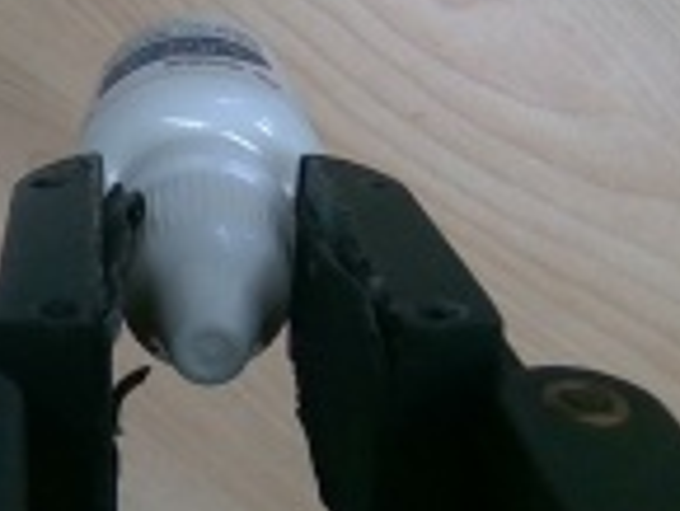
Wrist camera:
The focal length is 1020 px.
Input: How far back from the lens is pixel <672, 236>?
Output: About 0.345 meters
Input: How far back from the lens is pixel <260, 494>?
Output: About 0.344 meters
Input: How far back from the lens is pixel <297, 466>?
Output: About 0.344 meters
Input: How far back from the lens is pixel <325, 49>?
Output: About 0.309 meters
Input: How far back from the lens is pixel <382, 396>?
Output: About 0.081 meters
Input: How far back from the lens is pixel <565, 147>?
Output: About 0.331 meters
